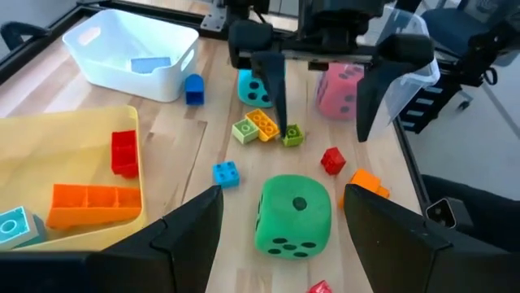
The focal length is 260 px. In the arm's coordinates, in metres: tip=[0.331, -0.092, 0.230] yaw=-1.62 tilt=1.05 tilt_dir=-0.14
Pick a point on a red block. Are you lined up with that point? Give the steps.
Red block: pixel (333, 159)
Spot straight below the gripper: below the picture
Offset right in the picture ~ 0.136 m
Offset up in the picture ~ 0.196 m
Picture right, in the arm's axes = (cos(yaw), sin(yaw)) = (cos(-1.62), sin(-1.62)) = (-0.049, -0.999)
Picture up, in the arm's axes = (-sin(yaw), cos(yaw)) = (0.999, -0.049)
Move = offset right * picture right + offset up * picture up = 0.136 * (-0.049, -0.999) + 0.196 * (0.999, -0.049) = (0.189, -0.145) m
New position = tip + move = (0.331, -0.092) + (0.189, -0.145) = (0.520, -0.237) m
Length of the move = sqrt(0.189**2 + (-0.145)**2) = 0.238 m
Lined up (within 0.02 m)? 0.238 >= 0.02, so no
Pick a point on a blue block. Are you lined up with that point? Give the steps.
Blue block: pixel (226, 175)
Spot straight below the gripper: below the picture
Offset right in the picture ~ -0.029 m
Offset up in the picture ~ 0.159 m
Picture right, in the arm's axes = (cos(yaw), sin(yaw)) = (cos(-1.62), sin(-1.62)) = (-0.049, -0.999)
Picture up, in the arm's axes = (-sin(yaw), cos(yaw)) = (0.999, -0.049)
Move = offset right * picture right + offset up * picture up = -0.029 * (-0.049, -0.999) + 0.159 * (0.999, -0.049) = (0.160, 0.021) m
New position = tip + move = (0.331, -0.092) + (0.160, 0.021) = (0.491, -0.071) m
Length of the move = sqrt(0.160**2 + 0.021**2) = 0.161 m
Lined up (within 0.02 m)? 0.161 >= 0.02, so no
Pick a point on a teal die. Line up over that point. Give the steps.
Teal die: pixel (295, 208)
Spot straight below the gripper: below the picture
Offset right in the picture ~ 0.053 m
Offset up in the picture ~ 0.083 m
Picture right, in the arm's axes = (cos(yaw), sin(yaw)) = (cos(-1.62), sin(-1.62)) = (-0.049, -0.999)
Picture up, in the arm's axes = (-sin(yaw), cos(yaw)) = (0.999, -0.049)
Move = offset right * picture right + offset up * picture up = 0.053 * (-0.049, -0.999) + 0.083 * (0.999, -0.049) = (0.080, -0.057) m
New position = tip + move = (0.331, -0.092) + (0.080, -0.057) = (0.411, -0.149) m
Length of the move = sqrt(0.080**2 + (-0.057)**2) = 0.098 m
Lined up before the move (within 0.02 m)? 0.098 >= 0.02, so no
